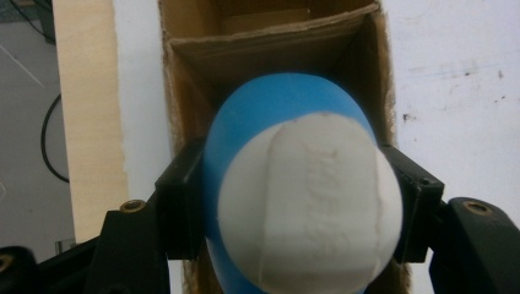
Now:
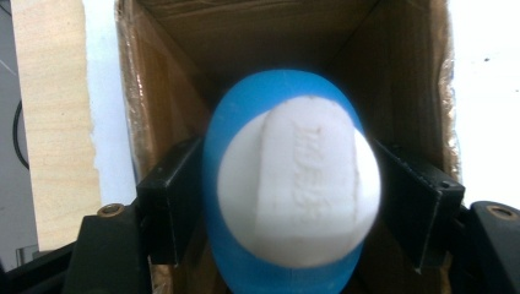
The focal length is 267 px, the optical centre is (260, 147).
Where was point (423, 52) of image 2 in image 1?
[376, 84]
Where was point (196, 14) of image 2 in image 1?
[214, 56]
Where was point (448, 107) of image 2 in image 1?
[390, 124]
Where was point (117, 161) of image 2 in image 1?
[143, 165]
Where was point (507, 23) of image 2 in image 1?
[484, 42]
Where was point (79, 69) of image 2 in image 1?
[111, 86]
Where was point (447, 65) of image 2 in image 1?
[389, 95]
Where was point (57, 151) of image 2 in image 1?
[91, 157]
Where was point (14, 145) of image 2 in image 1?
[40, 151]
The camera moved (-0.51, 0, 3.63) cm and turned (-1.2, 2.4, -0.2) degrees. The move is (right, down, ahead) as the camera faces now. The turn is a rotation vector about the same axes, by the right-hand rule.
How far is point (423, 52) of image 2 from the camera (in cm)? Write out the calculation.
Same point in image 1: (376, 84)
Lens distortion: small
With the camera's turn undone = (376, 84) rotated by (1.2, -2.4, 0.2) degrees = (364, 80)
Disparity in x = 364 - 423 = -59 px
Pixels from centre = 364 - 260 = 104 px
Depth = (focal length * move right - pixels from centre * move ahead) / disparity = (267 * (-0.51) - 104 * 3.63) / (-59) = (-136.17 - 377.52) / (-59) = -513.69 / (-59) = 8.7 cm
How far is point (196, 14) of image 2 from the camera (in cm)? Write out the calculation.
Same point in image 1: (214, 56)
Lens distortion: small
With the camera's turn undone = (214, 56) rotated by (1.2, -2.4, 0.2) degrees = (202, 49)
Disparity in y = 49 - 14 = 35 px
Pixels from centre = 49 - 147 = -98 px
Depth = (focal length * move down - pixels from centre * move ahead) / disparity = (267 * 0 - (-98) * 3.63) / 35 = (0 - (-355.74)) / 35 = 355.74 / 35 = 10.2 cm
